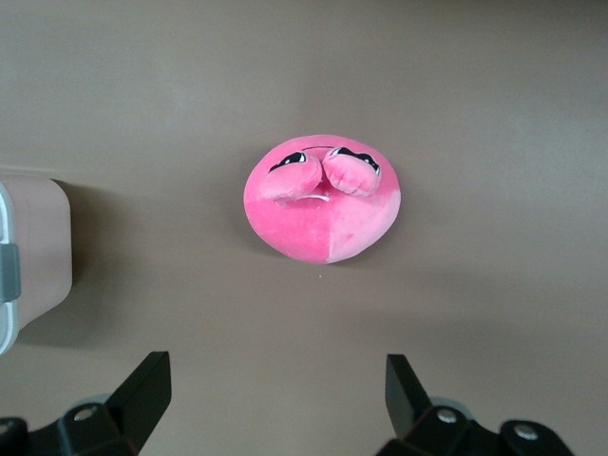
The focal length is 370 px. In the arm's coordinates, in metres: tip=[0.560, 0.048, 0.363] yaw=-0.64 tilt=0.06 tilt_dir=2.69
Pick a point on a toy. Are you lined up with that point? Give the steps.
Toy: pixel (321, 199)
Going straight down, the gripper lands at: (308, 253)
Offset right in the picture ≈ 0.016 m
Offset up in the picture ≈ 0.063 m
Picture right, in the arm's axes = (cos(yaw), sin(yaw)) = (cos(-0.64), sin(-0.64)) = (0.802, -0.597)
Picture up, in the arm's axes = (-sin(yaw), cos(yaw)) = (0.597, 0.802)
Move = offset right · picture right + offset up · picture up = 0.016 · (0.802, -0.597) + 0.063 · (0.597, 0.802) = (0.050, 0.041) m
Target = tip + move = (0.560, 0.048) + (0.050, 0.041) = (0.610, 0.089) m
Distance to move = √(0.050² + 0.041²) = 0.065 m
Lined up (within 0.02 m)? 0.065 ≥ 0.02, so no
